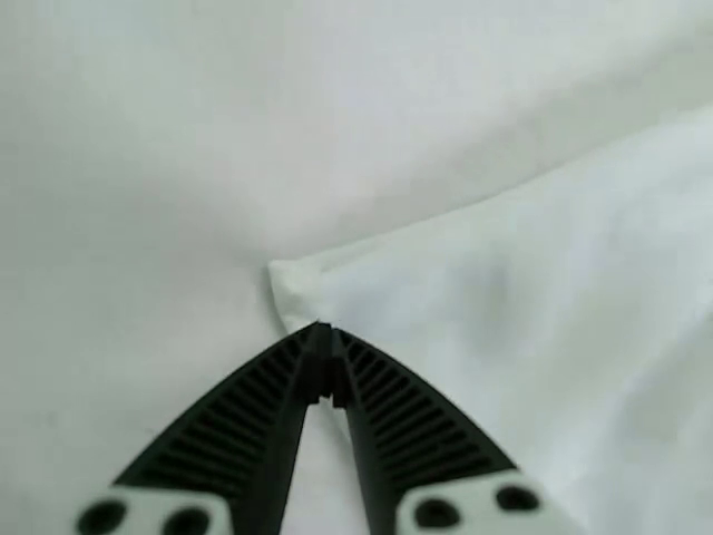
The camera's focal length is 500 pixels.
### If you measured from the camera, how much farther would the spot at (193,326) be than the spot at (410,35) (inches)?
Roughly 0.8 inches.

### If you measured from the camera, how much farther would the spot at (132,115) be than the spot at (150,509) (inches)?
Roughly 2.9 inches.

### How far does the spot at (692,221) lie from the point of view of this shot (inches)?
Estimated at 6.2 inches.

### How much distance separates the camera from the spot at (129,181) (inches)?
It's roughly 5.9 inches from the lens.

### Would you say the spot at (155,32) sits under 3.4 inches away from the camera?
No

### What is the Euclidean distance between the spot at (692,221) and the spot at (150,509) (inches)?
They're about 6.6 inches apart.

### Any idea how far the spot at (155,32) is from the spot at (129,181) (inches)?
Roughly 1.7 inches.

